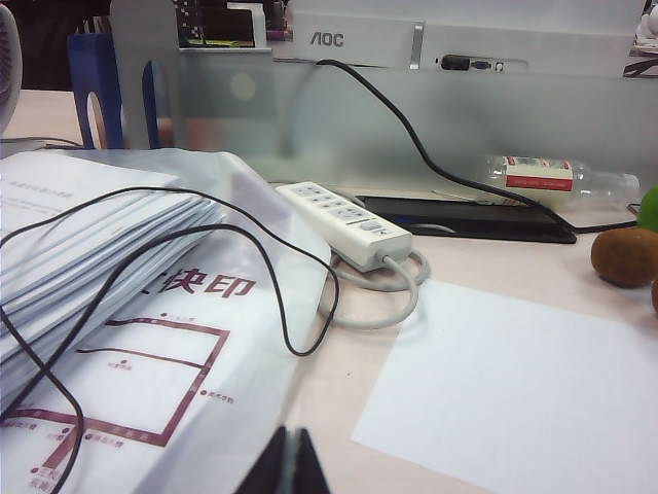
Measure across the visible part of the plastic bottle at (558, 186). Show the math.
Actual size ≈ 6.2 cm
Endpoints: (557, 208), (560, 160)
Size in pixels = √((560 − 557)² + (208 − 160)²) = 48 px
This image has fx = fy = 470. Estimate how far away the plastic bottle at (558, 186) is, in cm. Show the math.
Depth = focal length × actual size / size in pixels = 470 × 6.2 / 48 = 60.7 cm
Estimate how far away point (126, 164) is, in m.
0.491
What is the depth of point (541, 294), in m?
0.444
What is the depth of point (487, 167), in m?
0.615
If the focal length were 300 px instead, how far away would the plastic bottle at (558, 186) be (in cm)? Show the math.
Depth = focal length × actual size / size in pixels = 300 × 6.2 / 48 = 38.8 cm
